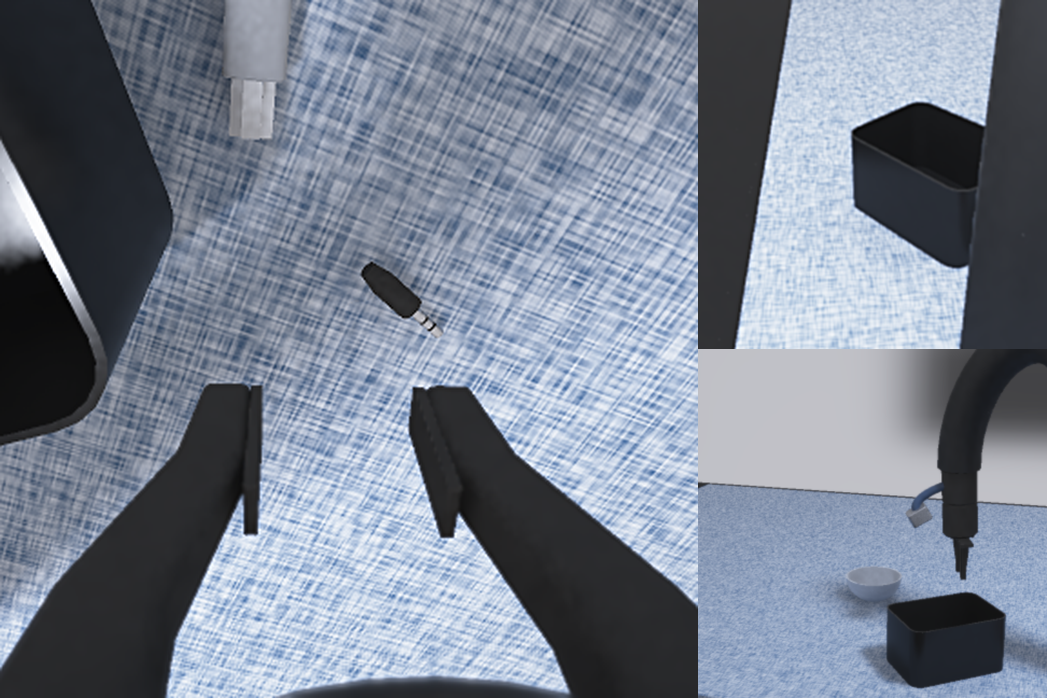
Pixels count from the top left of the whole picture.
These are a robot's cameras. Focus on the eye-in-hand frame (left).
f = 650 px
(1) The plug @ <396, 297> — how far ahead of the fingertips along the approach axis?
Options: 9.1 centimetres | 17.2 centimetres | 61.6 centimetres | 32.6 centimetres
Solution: 9.1 centimetres
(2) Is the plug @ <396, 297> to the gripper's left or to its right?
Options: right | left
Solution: right
